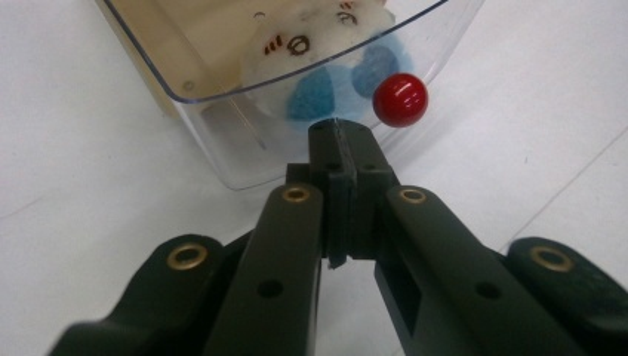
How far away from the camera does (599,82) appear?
0.182 metres

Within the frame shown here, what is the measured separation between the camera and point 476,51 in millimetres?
187

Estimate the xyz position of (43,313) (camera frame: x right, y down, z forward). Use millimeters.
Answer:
(-107, 53, 126)

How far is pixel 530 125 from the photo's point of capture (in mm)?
170

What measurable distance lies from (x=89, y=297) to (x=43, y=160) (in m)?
0.069

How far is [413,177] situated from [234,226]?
0.087 meters

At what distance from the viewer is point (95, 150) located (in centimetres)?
15.2

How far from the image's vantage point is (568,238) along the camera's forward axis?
148 millimetres

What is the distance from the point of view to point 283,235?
6.8cm

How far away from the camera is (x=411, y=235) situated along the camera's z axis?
6.8cm

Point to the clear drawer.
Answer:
(296, 95)

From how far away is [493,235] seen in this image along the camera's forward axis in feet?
0.483

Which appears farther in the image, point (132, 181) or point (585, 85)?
point (585, 85)

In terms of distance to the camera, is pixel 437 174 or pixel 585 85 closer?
pixel 437 174

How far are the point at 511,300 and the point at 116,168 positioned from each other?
0.525ft

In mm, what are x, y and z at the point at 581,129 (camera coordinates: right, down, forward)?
(143, -26, 170)

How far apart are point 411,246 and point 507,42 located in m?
0.183

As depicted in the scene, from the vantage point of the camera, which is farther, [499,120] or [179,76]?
[499,120]
